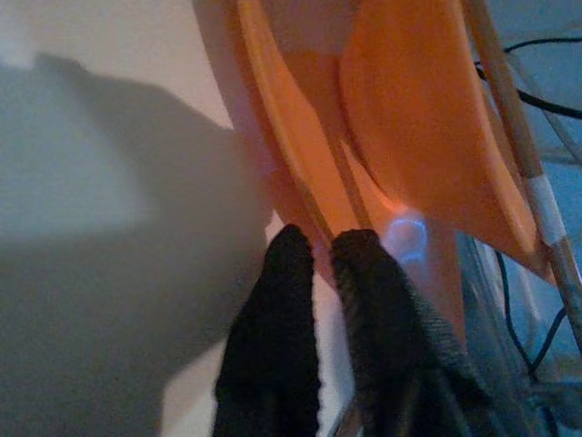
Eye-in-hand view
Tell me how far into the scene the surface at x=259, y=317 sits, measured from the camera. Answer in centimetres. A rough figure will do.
Roughly 7 cm from the viewpoint.
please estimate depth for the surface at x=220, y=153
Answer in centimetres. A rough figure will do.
Close to 10 cm.
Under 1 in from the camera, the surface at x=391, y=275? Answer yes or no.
no
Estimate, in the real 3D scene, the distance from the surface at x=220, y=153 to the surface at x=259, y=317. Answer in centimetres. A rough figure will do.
It's about 5 cm.
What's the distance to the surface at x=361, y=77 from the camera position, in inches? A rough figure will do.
About 6 in.
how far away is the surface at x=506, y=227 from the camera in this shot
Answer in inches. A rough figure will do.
It's 5 in away.
